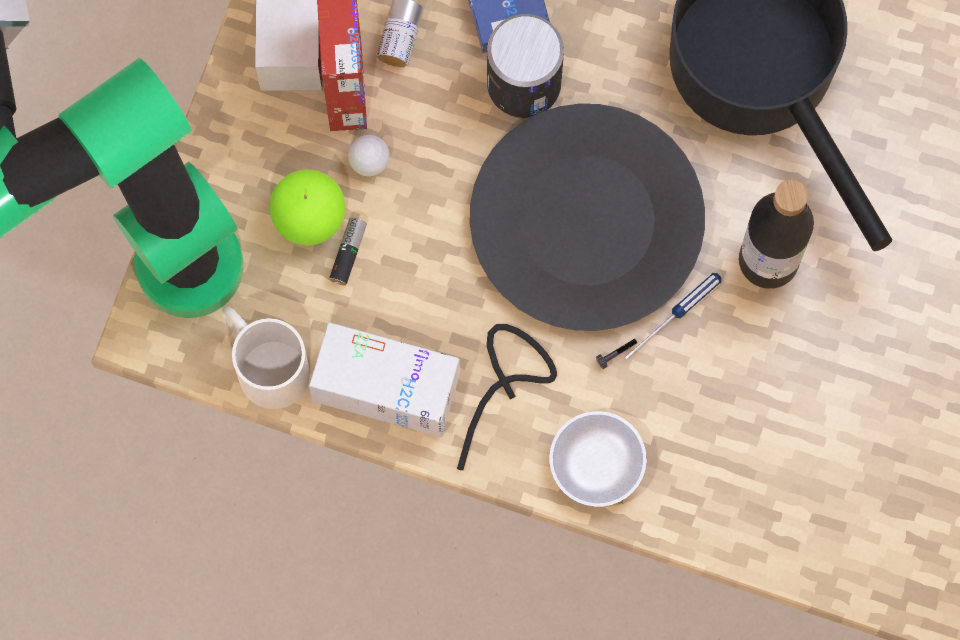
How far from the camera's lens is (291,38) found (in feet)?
10.37

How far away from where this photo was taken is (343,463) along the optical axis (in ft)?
12.96

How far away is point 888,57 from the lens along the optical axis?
3.24 metres

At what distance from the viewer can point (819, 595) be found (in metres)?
3.11

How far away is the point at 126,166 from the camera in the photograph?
2.81 m

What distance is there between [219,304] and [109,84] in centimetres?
39.8

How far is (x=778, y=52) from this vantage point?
323.3 cm

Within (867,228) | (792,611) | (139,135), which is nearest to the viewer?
(139,135)

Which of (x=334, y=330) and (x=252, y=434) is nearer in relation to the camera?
(x=334, y=330)

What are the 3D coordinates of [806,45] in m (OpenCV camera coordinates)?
(0.326, -0.274, 3.235)

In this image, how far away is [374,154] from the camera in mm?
3171

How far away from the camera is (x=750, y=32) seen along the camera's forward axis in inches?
127.47

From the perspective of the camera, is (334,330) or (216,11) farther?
(216,11)

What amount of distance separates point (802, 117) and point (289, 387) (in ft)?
1.83

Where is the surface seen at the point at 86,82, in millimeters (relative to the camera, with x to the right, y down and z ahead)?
(-493, -298, 4064)

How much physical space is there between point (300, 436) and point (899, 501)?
0.58 meters

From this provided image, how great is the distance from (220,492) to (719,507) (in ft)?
3.22
